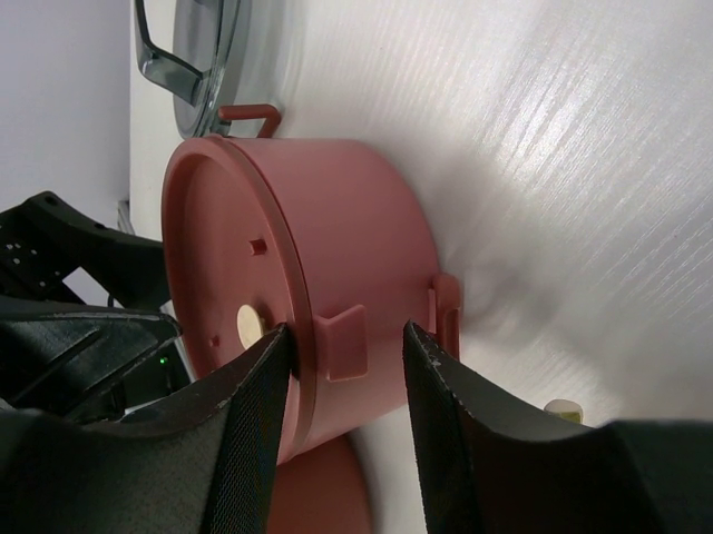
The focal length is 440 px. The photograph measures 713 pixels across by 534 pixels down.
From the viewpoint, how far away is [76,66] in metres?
0.538

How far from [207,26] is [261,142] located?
12.4cm

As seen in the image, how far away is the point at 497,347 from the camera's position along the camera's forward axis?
163 millimetres

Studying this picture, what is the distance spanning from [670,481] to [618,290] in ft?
0.350

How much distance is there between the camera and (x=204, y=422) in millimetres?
70

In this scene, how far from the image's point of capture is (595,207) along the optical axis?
12.7 centimetres

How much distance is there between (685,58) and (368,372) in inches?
4.93

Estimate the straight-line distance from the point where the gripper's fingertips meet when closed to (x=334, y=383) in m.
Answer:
0.018

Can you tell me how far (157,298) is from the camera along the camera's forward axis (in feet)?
0.962

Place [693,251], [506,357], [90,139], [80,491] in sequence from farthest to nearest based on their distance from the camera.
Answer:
[90,139] > [506,357] > [693,251] > [80,491]

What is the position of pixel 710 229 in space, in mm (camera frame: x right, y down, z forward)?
(87, -10, 106)

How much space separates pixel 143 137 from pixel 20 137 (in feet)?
0.621

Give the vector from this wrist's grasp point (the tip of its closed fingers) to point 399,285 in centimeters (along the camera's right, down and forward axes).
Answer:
(1.9, -1.5, 0.8)

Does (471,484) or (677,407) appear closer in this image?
(471,484)

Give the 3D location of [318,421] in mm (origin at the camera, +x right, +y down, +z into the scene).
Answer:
(-13, 53, 153)

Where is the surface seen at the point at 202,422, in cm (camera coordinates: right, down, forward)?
(-2.5, 2.4, 7.0)

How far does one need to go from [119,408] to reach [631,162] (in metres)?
0.560

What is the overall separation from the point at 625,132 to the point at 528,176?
0.031m

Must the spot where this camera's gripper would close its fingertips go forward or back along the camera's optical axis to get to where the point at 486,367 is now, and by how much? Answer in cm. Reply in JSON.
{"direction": "forward", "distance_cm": 2.0}

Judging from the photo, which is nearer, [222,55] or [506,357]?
[506,357]

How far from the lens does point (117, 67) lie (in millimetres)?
563

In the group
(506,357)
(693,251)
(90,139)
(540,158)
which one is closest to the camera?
(693,251)

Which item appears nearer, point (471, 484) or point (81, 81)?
point (471, 484)

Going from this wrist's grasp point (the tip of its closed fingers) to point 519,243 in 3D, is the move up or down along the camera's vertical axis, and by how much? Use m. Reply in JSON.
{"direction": "up", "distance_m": 0.030}

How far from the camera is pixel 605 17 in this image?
117 mm

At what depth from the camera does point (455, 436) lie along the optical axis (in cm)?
8.3

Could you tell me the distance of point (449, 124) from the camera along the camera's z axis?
164 millimetres
